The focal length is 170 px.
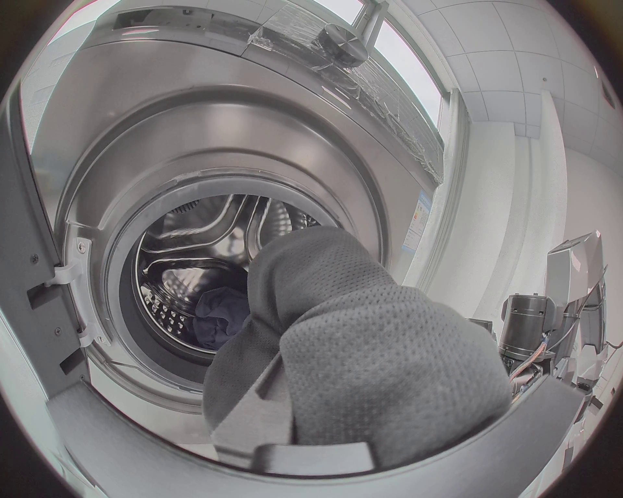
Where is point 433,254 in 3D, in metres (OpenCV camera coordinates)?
(1.375, 0.071, 1.628)

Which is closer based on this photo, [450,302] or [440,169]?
[440,169]

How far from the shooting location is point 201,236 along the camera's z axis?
1.208 ft

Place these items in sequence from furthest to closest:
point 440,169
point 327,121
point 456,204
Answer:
1. point 456,204
2. point 440,169
3. point 327,121

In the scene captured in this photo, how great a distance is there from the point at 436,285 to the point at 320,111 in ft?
8.161

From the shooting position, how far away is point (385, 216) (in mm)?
228

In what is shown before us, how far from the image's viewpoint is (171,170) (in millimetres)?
105

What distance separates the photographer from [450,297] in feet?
5.616

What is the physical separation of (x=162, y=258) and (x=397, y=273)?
1.779 ft

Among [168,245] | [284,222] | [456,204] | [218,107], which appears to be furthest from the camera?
[456,204]

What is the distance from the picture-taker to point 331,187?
18.3cm

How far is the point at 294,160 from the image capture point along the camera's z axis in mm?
154

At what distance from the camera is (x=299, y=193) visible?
161mm

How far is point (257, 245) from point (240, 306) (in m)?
0.165

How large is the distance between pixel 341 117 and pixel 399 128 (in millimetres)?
95

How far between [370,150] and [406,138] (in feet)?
0.244

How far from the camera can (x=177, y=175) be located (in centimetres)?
10.8

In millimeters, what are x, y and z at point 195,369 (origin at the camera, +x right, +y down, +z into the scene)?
(-183, 192, 199)

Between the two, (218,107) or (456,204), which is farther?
(456,204)

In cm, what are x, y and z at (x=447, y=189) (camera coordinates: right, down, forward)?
(144.9, -62.3, 142.3)

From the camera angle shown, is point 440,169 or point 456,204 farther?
point 456,204

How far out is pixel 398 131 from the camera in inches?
7.12

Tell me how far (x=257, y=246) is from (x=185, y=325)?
0.285 metres
